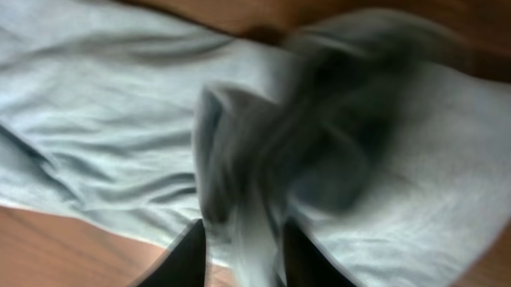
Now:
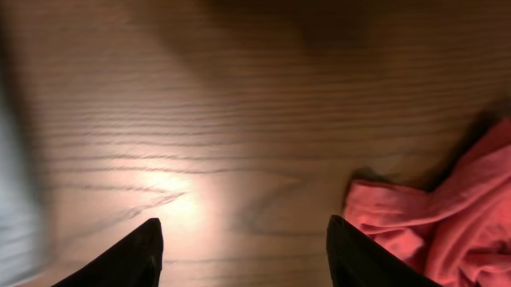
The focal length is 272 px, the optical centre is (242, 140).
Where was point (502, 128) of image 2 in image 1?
out of view
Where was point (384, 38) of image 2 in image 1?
out of view
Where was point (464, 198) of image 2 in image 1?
out of view
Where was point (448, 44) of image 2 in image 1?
out of view
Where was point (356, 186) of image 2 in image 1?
out of view
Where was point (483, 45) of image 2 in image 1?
out of view
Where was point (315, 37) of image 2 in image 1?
out of view
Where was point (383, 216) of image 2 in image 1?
out of view
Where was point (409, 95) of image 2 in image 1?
out of view
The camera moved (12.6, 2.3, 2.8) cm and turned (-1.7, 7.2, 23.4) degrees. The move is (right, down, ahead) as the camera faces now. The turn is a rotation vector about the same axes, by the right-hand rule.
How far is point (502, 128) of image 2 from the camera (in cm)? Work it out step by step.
In image 1: out of view, so can't triangulate
Estimated depth ≈ 19.2 cm
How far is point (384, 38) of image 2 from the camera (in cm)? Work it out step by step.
In image 1: out of view, so can't triangulate
Estimated depth ≈ 16.9 cm
